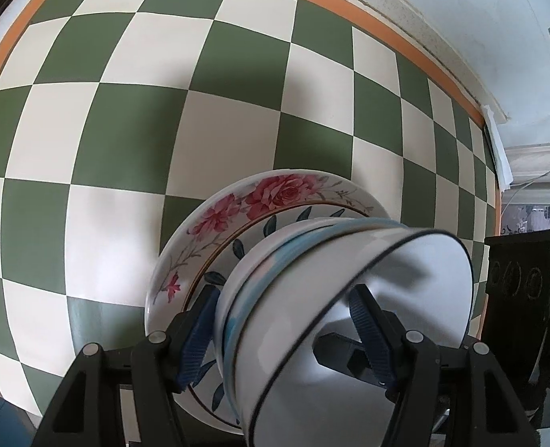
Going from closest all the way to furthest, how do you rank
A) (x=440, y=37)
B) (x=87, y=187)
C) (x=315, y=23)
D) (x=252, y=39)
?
(x=87, y=187) < (x=252, y=39) < (x=315, y=23) < (x=440, y=37)

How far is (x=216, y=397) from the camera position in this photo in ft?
0.43

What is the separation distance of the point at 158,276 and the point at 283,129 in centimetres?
14.0

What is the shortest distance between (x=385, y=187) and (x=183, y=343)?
22.4cm

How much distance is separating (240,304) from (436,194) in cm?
29.4

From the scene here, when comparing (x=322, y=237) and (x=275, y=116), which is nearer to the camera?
(x=322, y=237)

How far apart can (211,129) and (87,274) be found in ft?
0.45

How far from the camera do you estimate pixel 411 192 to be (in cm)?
24.7

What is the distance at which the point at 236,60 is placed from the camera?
0.550 ft

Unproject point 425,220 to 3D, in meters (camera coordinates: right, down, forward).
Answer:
(0.182, -0.003, 0.259)

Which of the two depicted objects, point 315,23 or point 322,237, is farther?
point 315,23

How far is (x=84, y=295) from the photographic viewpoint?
13.1cm

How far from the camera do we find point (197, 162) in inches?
6.38

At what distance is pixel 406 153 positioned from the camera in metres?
0.24

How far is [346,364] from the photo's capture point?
0.11 meters

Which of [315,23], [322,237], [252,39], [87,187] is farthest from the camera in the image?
[315,23]

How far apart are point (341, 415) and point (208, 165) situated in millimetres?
178

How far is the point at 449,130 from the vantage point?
0.947 feet

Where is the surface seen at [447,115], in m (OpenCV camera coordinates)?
(0.269, -0.172, 0.289)

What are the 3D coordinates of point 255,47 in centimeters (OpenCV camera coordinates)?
(-1.9, -15.2, 17.3)

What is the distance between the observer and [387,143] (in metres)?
0.23

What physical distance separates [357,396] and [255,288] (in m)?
0.10

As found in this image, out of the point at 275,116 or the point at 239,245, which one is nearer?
the point at 239,245
